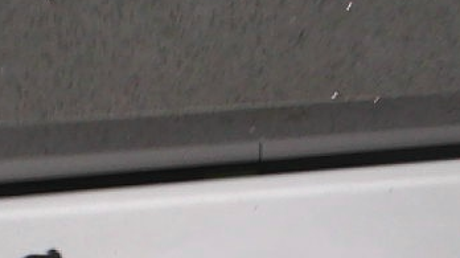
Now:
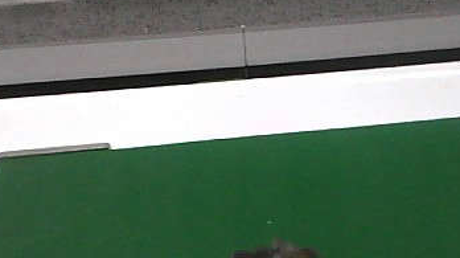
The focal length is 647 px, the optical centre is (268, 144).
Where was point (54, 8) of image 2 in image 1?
[33, 131]
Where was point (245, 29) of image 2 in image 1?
[263, 140]
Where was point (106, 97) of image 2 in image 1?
[98, 202]
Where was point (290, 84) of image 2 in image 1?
[311, 186]
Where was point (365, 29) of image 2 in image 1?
[402, 132]
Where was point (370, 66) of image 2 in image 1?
[402, 159]
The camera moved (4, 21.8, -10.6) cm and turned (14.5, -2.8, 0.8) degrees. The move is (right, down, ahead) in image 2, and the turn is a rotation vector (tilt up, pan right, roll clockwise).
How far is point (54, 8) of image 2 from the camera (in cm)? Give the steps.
In image 1: (33, 131)
Lens distortion: small
Corrected for the turn = (33, 131) rotated by (-14.5, 2.8, -0.8) degrees = (63, 300)
Parallax in y = 300 − 8 = 292 px
Pixels from centre = 300 − 144 = 156 px
Depth = (focal length × move down − pixels from centre × move ahead) ÷ parallax = (647 × 21.8 − 156 × (-10.6)) ÷ 292 = (14104.6 − (-1653.6)) ÷ 292 = 15758.2 ÷ 292 = 54.0 cm
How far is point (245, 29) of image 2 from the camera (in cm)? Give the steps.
In image 1: (263, 140)
Lens distortion: small
Corrected for the turn = (263, 140) rotated by (-14.5, 2.8, -0.8) degrees = (296, 307)
Parallax in y = 307 − 29 = 278 px
Pixels from centre = 307 − 144 = 163 px
Depth = (focal length × move down − pixels from centre × move ahead) ÷ parallax = (647 × 21.8 − 163 × (-10.6)) ÷ 278 = (14104.6 − (-1727.8)) ÷ 278 = 15832.4 ÷ 278 = 57.0 cm
